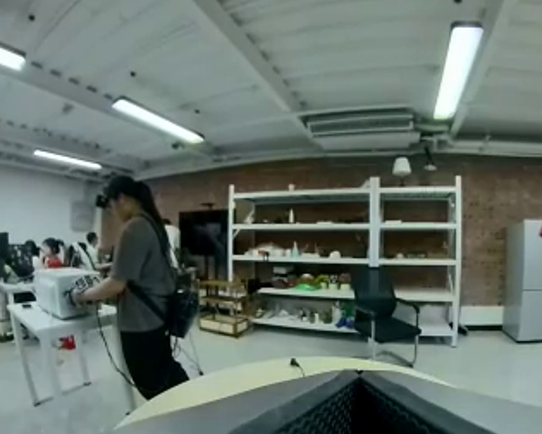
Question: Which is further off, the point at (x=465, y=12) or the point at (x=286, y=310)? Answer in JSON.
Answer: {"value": "point at (x=286, y=310)"}

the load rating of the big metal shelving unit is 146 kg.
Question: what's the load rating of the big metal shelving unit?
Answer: the shelving unit's load rating is 146 kg.

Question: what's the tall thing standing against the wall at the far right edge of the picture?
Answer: it looks like a pale grey fridge or cabinet.

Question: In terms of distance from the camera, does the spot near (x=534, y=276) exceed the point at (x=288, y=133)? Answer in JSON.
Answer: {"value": false}

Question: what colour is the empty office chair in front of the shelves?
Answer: the office chair is black.

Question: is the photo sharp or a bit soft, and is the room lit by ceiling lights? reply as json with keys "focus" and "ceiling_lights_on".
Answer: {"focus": "a bit soft", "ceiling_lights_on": true}

